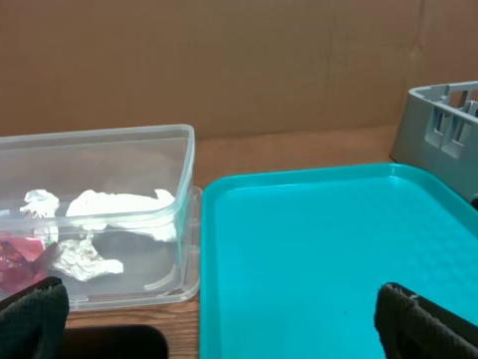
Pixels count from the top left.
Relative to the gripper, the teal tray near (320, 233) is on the right.
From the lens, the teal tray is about 36 cm away.
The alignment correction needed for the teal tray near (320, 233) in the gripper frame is 11 cm right and 14 cm down.
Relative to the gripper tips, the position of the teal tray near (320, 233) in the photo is higher.
